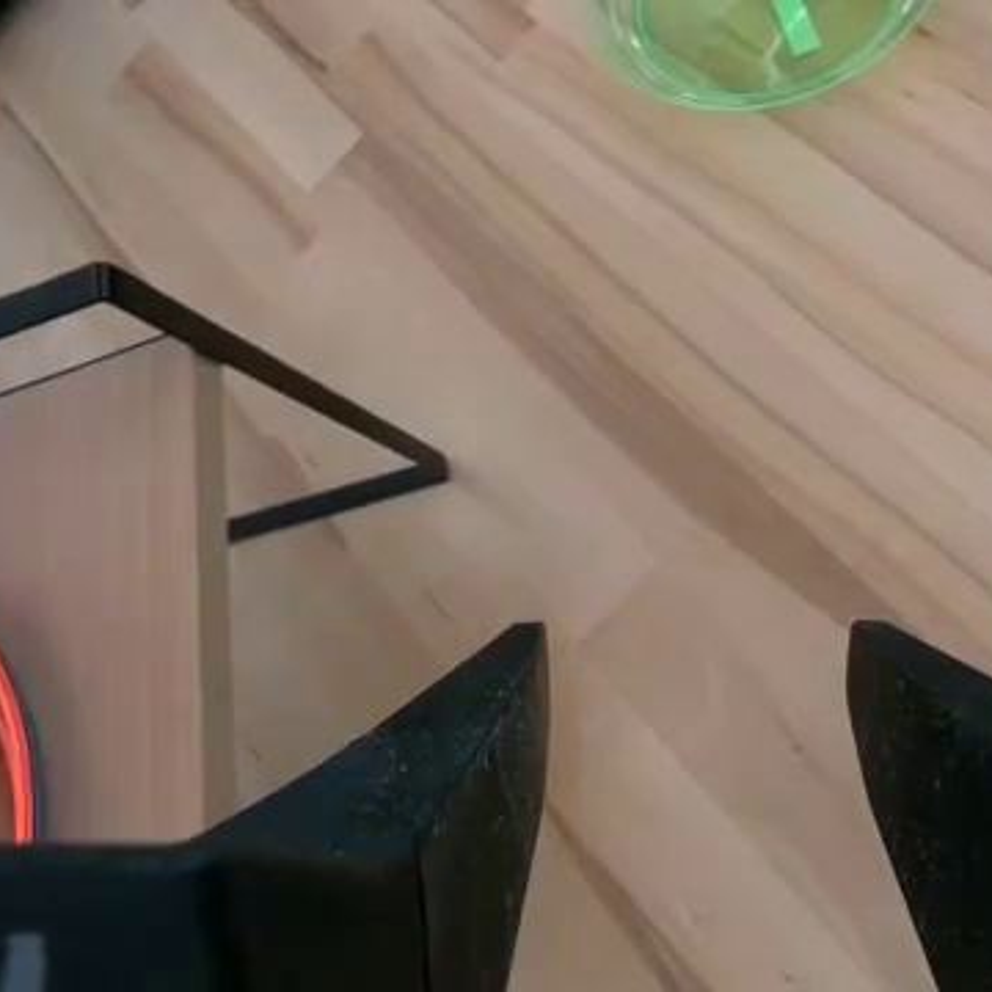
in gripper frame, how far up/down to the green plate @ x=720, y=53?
10.5 cm up.
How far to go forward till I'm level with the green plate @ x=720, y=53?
34.9 cm.
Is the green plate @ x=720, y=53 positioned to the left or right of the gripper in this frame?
Right.
